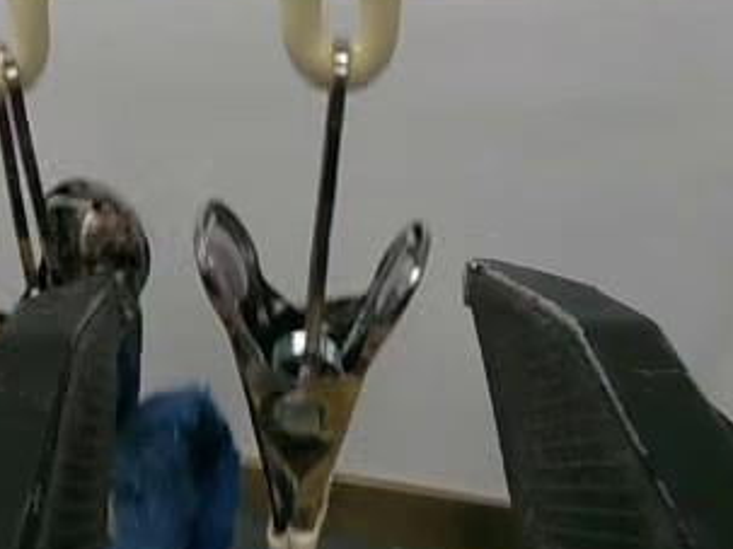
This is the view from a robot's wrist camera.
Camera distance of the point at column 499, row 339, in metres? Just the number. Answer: 0.103
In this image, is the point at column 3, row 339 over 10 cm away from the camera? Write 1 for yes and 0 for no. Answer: 0
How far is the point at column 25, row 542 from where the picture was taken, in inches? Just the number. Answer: 2.4
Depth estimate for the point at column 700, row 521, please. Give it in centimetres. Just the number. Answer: 6.9
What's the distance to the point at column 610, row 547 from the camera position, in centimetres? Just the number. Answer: 7.7
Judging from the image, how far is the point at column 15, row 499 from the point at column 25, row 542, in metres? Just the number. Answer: 0.004
